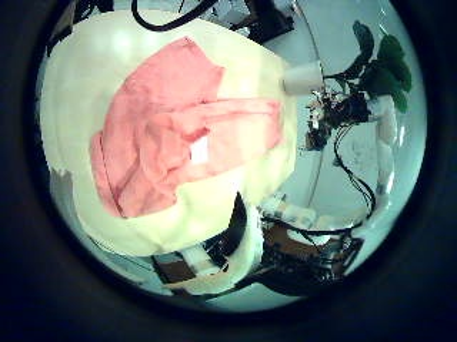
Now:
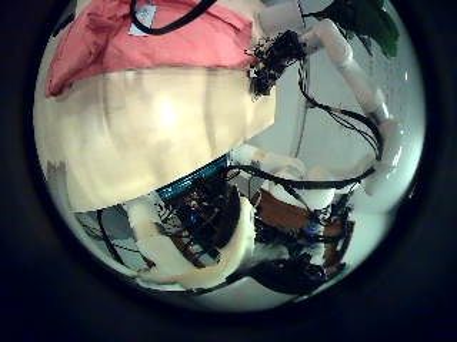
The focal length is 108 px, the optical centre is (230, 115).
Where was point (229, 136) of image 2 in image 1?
[259, 196]
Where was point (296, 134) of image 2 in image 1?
[314, 171]
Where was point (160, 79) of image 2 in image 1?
[217, 179]
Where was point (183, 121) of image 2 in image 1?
[231, 199]
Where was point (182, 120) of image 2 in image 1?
[230, 198]
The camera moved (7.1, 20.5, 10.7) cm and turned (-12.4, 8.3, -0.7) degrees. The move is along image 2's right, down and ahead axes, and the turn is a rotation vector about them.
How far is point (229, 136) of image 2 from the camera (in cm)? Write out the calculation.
In image 1: (259, 196)
Lens distortion: too large to triangulate
Depth ≈ 40.5 cm
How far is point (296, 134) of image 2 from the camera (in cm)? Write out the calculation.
In image 1: (314, 171)
Lens distortion: too large to triangulate
Depth ≈ 103.6 cm
